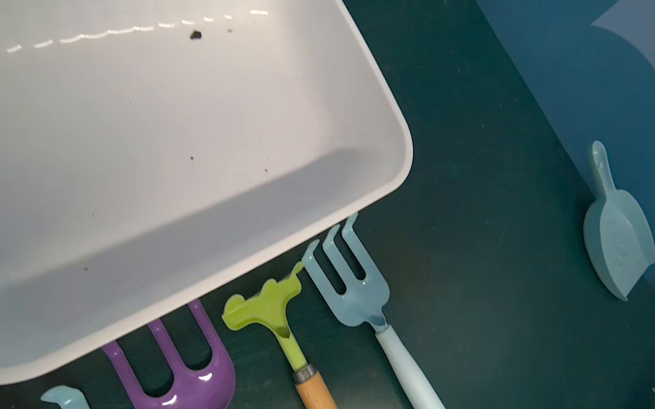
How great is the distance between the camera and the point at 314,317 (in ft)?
0.946

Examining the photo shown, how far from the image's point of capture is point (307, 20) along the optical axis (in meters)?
0.340

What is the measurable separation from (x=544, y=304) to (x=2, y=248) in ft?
1.749

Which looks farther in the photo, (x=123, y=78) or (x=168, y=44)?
(x=168, y=44)

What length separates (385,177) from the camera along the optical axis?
295 mm

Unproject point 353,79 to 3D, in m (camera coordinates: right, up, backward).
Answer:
(0.023, 0.109, -0.327)

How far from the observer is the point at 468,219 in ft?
1.327

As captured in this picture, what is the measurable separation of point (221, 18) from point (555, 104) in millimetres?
513

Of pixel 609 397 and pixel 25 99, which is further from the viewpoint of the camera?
pixel 609 397

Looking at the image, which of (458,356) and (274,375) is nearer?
(274,375)

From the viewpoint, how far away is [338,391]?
0.278 metres

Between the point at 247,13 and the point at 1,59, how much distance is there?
20.6 cm

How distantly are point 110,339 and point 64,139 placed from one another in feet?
0.516

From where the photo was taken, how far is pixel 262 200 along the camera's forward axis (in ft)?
0.969

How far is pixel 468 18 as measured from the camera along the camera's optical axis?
20.59 inches

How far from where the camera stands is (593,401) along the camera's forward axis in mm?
404

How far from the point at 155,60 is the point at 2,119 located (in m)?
0.119

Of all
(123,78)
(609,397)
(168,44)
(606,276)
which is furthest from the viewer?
(606,276)

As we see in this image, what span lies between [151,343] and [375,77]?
0.908 feet

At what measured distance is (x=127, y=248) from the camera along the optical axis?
23.8 cm

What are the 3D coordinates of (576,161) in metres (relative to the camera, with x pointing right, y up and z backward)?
(0.378, 0.058, -0.541)

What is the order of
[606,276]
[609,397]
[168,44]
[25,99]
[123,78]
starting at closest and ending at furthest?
[25,99], [123,78], [168,44], [609,397], [606,276]

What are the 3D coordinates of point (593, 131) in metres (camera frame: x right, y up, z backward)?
(0.400, 0.101, -0.539)
